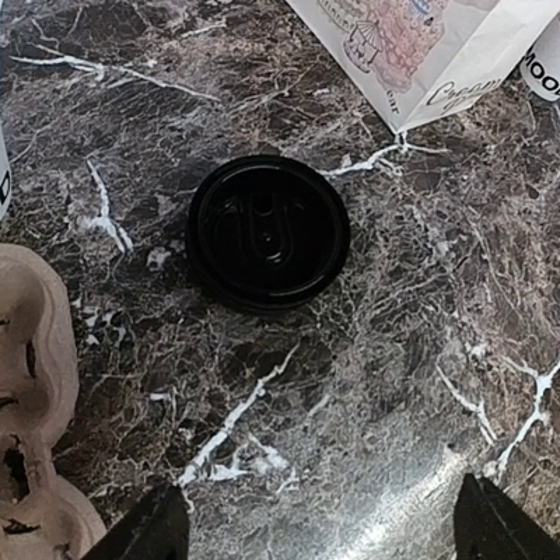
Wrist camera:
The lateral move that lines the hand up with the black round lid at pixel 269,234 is 2.8cm left.
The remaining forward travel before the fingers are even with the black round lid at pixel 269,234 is 19.2cm.
